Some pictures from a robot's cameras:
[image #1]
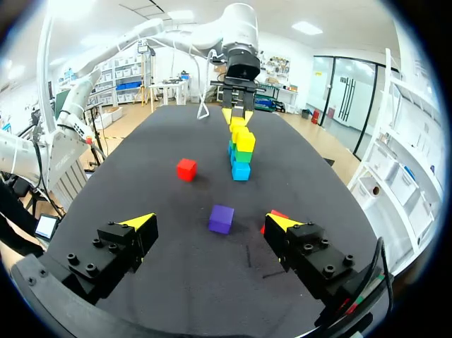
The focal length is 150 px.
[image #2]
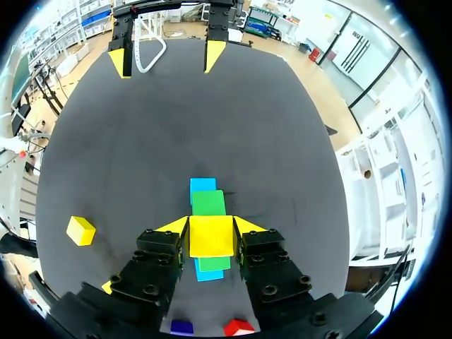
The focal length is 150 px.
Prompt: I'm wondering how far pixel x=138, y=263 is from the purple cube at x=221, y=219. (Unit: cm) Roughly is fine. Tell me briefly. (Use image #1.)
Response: About 14 centimetres.

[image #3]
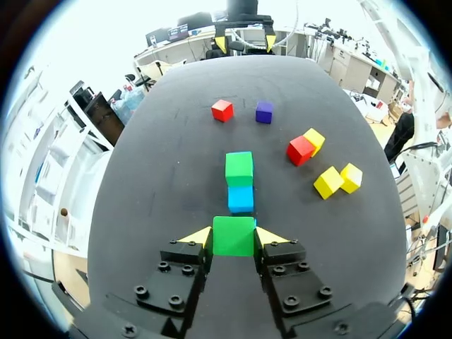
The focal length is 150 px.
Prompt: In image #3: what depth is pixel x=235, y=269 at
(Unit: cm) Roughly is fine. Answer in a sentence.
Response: It's 16 centimetres away.

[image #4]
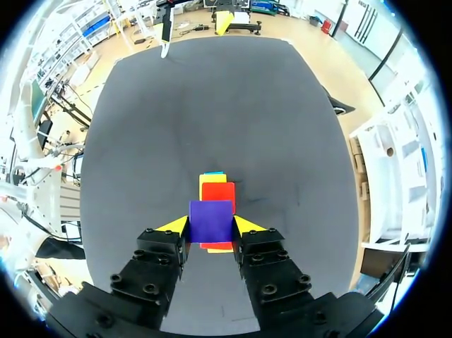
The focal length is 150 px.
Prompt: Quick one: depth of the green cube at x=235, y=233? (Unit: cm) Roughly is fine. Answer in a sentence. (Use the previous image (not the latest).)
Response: The green cube at x=235, y=233 sits about 11 centimetres away.

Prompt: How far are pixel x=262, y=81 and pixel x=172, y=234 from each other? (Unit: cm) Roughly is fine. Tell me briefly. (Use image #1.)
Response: Straight line: 474 centimetres.

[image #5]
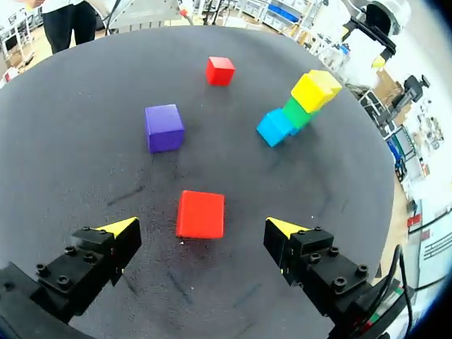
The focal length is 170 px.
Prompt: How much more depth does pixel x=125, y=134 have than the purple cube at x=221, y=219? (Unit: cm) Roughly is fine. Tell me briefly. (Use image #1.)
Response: Approximately 213 centimetres.

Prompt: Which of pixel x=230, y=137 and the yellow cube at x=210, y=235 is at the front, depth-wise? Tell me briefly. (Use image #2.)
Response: The yellow cube at x=210, y=235.

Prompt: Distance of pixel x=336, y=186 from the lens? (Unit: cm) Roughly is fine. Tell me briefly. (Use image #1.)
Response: 29 centimetres or so.

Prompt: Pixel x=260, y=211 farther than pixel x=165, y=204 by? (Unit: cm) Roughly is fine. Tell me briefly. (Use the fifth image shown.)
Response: Around 2 centimetres deeper.

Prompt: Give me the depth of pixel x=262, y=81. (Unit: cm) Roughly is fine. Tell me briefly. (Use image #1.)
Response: About 387 centimetres from the camera.

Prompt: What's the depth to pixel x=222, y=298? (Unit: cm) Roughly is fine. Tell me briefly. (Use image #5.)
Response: About 11 centimetres.

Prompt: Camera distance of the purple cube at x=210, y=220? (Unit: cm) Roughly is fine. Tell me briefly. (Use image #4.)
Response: 11 centimetres.

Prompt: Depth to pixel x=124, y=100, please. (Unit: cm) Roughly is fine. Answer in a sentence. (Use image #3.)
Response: It's 134 centimetres away.

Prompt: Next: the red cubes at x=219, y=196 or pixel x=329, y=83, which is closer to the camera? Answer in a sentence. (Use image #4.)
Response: The closer one is the red cubes at x=219, y=196.

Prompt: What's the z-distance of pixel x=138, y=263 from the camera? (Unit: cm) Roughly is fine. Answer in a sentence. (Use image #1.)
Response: The camera is 7 centimetres from pixel x=138, y=263.

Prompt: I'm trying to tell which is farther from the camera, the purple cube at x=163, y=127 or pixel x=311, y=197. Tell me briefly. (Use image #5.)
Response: Pixel x=311, y=197, by depth.

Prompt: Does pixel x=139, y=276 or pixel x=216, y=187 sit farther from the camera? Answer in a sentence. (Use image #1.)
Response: My answer is pixel x=216, y=187.

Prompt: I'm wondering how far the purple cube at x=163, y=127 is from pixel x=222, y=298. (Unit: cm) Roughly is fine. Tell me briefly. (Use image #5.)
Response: Around 14 centimetres, point to point.

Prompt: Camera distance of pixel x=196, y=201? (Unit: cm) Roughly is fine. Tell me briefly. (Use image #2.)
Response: 13 centimetres.

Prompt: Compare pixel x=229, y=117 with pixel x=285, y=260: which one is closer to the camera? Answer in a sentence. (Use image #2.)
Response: Pixel x=285, y=260 is closer to the camera.

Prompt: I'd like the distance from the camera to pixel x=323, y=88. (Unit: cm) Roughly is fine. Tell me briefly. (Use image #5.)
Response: Around 14 centimetres.

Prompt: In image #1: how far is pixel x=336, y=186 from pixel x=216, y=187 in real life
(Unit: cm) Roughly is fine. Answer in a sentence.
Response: They're about 31 centimetres apart.

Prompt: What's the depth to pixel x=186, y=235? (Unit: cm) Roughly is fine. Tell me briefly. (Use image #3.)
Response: Roughly 19 centimetres from the viewpoint.

